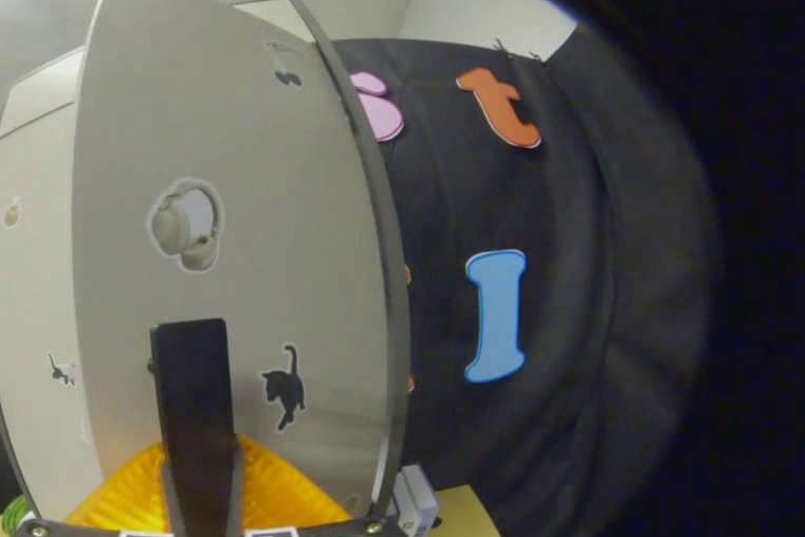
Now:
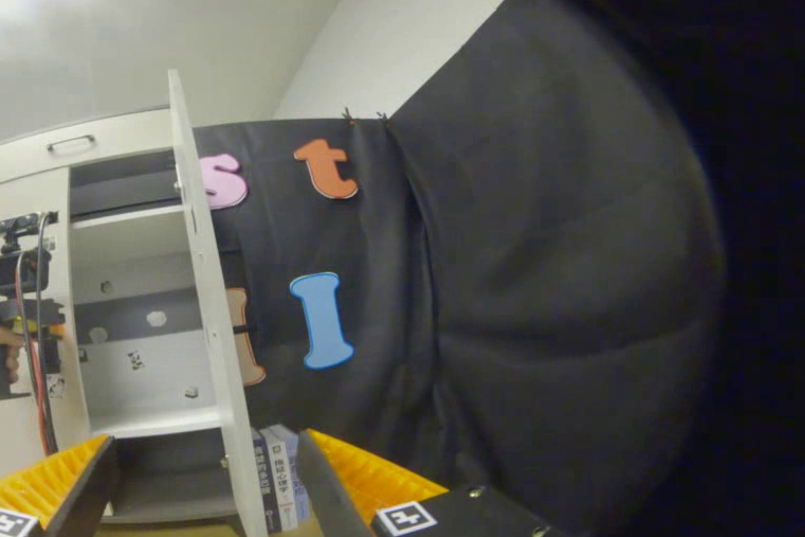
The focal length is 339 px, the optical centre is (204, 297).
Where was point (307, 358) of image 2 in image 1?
[469, 367]
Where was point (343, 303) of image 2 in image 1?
[525, 294]
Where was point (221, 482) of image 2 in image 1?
hidden
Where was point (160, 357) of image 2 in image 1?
hidden
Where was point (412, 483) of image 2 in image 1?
on the gripper
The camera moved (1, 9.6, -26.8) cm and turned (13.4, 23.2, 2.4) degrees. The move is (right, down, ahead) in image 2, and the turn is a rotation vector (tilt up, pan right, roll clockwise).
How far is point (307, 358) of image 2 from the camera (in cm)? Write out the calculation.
In image 1: (469, 367)
Lens distortion: too large to triangulate
Depth ≈ 92.0 cm
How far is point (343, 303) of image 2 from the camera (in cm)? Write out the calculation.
In image 1: (525, 294)
Lens distortion: too large to triangulate
Depth ≈ 93.9 cm
